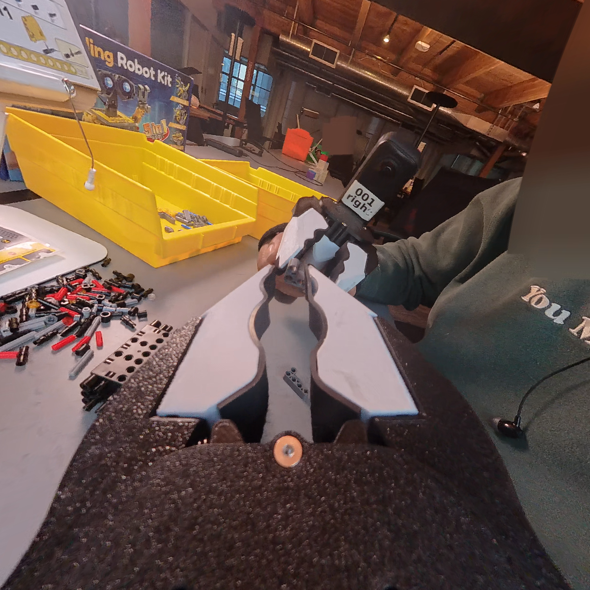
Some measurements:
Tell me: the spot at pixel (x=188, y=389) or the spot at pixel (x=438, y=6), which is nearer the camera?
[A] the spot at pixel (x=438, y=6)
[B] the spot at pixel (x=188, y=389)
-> B
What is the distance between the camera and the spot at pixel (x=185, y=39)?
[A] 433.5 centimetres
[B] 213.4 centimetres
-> A
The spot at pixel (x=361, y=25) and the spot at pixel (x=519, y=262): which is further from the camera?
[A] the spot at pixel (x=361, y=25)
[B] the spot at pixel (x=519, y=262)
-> A
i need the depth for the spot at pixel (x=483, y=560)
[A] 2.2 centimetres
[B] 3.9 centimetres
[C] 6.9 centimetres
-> B
